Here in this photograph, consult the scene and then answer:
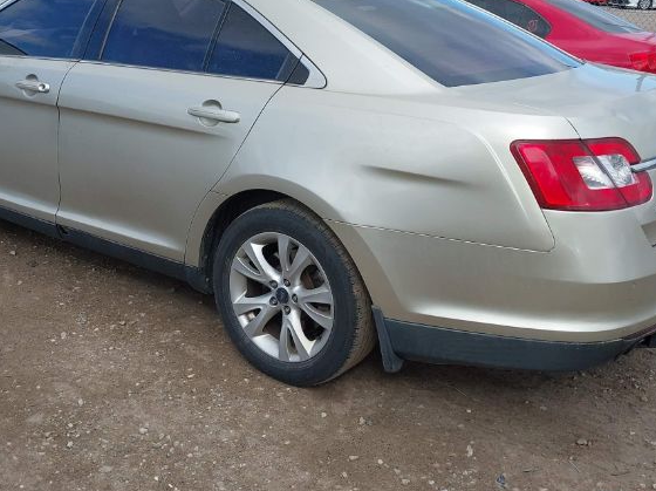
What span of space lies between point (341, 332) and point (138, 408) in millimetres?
826

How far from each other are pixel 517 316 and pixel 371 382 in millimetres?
851

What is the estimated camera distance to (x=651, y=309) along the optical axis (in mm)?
2825

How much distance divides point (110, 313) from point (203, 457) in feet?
4.18

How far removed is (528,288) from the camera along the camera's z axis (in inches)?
106

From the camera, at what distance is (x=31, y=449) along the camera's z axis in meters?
2.86

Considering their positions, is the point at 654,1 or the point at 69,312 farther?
the point at 654,1

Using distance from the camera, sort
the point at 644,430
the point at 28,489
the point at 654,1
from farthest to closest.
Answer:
the point at 654,1 → the point at 644,430 → the point at 28,489

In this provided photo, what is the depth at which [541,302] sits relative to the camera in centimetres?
270

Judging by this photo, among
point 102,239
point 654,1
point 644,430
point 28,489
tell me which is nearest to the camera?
point 28,489

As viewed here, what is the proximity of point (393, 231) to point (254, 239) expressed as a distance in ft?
2.12

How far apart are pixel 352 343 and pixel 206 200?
2.74 feet

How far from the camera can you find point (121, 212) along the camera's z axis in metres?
3.67

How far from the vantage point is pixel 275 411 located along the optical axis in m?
3.17

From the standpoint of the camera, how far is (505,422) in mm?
3186

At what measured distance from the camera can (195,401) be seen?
10.5 ft

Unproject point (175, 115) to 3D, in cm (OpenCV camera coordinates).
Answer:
(-63, -53, 336)

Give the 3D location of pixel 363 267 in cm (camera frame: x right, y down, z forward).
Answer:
(12, 8, 292)

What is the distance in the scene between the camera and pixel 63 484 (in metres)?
2.69

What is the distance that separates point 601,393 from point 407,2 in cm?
184

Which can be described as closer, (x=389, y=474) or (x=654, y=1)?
(x=389, y=474)

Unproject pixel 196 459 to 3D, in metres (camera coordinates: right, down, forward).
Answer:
(-0.45, 0.73, 2.85)

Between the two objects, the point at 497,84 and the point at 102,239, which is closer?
the point at 497,84
